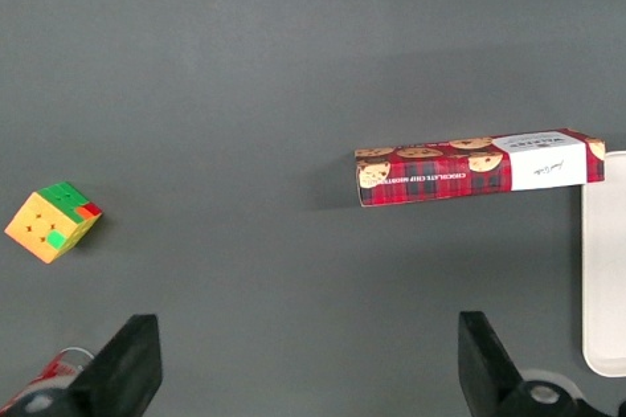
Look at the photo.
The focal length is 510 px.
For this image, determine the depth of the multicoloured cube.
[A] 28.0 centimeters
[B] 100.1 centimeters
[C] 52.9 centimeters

[C]

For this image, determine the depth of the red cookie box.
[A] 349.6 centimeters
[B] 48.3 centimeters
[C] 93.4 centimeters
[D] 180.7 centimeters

[B]

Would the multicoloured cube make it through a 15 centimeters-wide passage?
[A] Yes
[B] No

[A]

